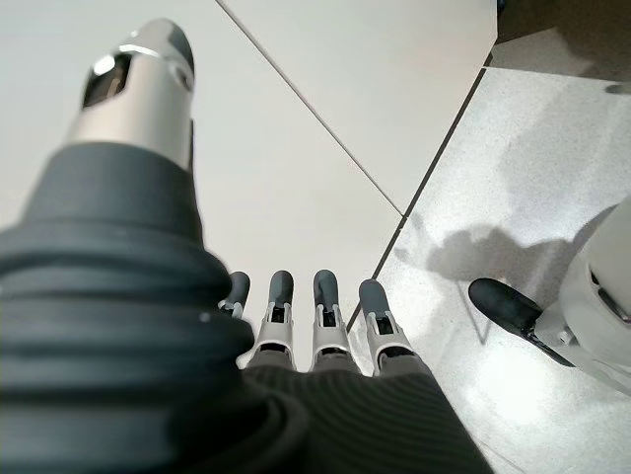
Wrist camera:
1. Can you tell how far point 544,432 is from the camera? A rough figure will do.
about 53 centimetres
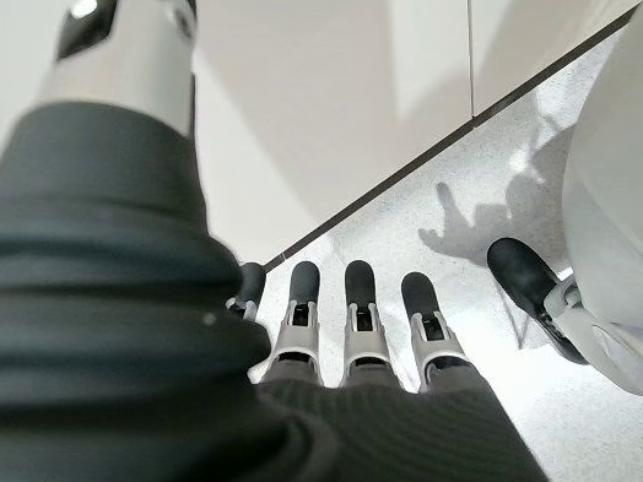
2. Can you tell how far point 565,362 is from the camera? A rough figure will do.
about 60 centimetres
